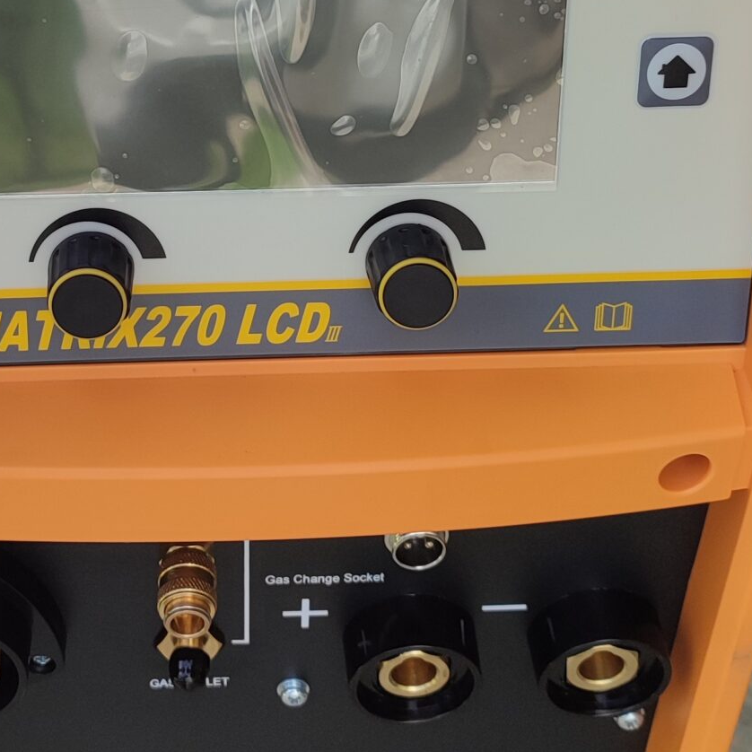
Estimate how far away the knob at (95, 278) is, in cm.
42.8
